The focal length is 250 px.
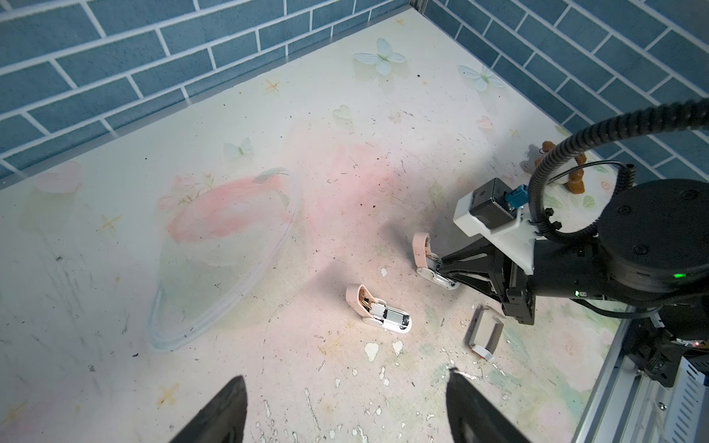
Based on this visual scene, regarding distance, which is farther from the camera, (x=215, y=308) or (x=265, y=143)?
(x=265, y=143)

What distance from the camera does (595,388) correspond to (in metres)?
0.346

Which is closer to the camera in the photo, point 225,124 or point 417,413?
point 417,413

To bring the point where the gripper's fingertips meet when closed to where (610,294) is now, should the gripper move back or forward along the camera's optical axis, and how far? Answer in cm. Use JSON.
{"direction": "forward", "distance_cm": 9.9}

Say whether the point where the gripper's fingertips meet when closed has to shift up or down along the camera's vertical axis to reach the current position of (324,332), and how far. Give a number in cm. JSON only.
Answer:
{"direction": "down", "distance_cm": 5.8}

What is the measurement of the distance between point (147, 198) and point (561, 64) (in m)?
0.832

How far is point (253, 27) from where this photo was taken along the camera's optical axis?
0.434 m

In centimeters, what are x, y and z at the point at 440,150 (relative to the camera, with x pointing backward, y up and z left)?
(-46.5, 15.7, -17.8)

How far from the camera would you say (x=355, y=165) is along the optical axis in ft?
1.378

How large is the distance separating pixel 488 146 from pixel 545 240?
0.328 metres

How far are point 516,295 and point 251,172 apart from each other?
0.376 metres

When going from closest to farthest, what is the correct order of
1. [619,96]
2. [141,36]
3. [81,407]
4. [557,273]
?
[557,273], [81,407], [141,36], [619,96]

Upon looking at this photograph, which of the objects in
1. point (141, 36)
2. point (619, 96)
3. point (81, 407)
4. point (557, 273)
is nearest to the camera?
point (557, 273)

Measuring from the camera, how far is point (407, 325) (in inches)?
12.97

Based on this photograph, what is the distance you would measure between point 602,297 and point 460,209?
0.127 m

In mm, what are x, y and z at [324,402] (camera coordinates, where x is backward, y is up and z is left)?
(-288, -174, 24)

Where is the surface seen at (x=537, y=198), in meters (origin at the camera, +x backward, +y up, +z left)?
(-0.189, 0.030, -0.146)

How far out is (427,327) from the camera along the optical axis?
33.9 centimetres

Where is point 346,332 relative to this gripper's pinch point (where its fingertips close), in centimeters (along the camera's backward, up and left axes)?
(-22.6, -5.9, -0.3)

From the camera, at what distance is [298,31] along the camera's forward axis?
499 mm

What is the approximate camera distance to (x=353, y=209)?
389mm

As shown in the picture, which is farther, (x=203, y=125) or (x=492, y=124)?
(x=492, y=124)

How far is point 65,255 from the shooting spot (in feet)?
0.993

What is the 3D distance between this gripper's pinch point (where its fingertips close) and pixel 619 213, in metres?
0.212

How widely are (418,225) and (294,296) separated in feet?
0.708

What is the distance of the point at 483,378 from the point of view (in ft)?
1.070

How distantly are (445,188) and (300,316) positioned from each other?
313mm
